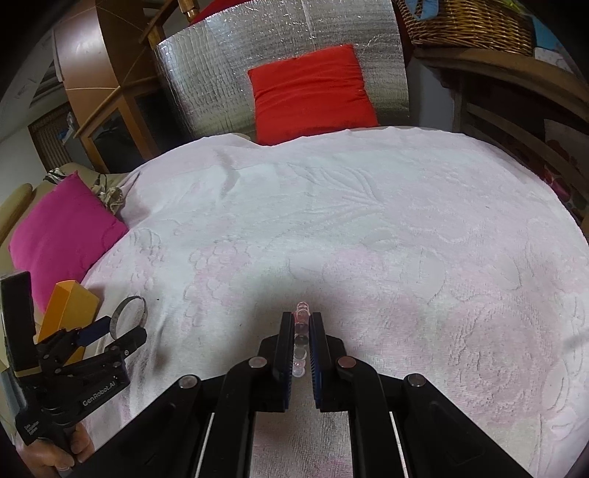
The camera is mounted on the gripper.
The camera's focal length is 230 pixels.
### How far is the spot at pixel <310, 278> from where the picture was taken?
about 21.7 cm

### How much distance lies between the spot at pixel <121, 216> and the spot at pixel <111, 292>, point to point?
about 40.2 cm

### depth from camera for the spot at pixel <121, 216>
about 56.0 cm

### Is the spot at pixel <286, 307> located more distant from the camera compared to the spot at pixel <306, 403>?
yes

